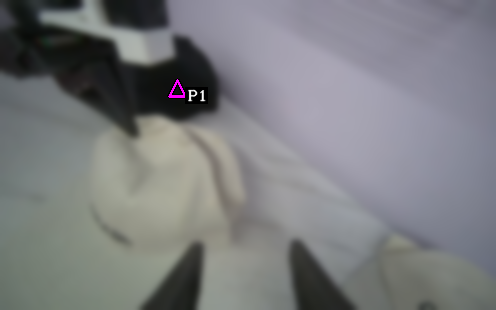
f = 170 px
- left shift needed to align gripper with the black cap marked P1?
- Yes
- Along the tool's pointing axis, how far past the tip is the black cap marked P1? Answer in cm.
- 29.5cm
